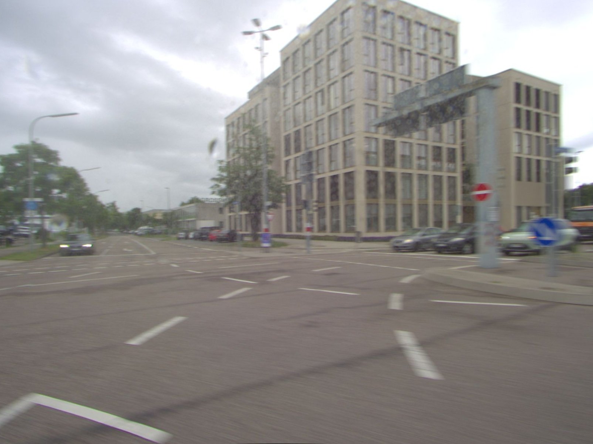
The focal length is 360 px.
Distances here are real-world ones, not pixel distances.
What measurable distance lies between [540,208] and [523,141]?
35.5ft

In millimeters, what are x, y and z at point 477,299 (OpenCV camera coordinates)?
(3625, 1495, 7467)

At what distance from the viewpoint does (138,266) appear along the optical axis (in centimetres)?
1470

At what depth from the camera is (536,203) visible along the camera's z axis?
5802 centimetres

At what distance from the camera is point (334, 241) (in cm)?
3763

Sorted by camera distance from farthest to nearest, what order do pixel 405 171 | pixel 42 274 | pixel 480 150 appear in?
1. pixel 480 150
2. pixel 405 171
3. pixel 42 274

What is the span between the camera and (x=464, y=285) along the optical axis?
8.61 metres

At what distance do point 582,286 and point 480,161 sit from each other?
55.6m

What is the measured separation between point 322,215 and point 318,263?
3117 centimetres

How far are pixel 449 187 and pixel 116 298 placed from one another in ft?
154

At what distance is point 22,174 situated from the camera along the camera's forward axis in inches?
968

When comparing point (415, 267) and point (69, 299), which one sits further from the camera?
point (415, 267)

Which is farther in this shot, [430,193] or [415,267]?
[430,193]

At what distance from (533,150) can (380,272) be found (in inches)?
2303

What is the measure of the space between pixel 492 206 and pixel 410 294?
5.81m

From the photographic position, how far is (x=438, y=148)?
4682cm

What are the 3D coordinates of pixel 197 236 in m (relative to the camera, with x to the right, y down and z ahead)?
(-14.22, 2.05, 51.37)

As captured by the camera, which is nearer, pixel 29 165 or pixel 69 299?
pixel 69 299

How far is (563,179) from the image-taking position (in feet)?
32.9

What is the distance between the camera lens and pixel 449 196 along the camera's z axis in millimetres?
47562

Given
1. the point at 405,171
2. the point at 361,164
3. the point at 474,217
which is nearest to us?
the point at 361,164

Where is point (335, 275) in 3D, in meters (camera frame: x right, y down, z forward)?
(1.19, 1.57, 11.22)

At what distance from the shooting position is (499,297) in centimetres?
764
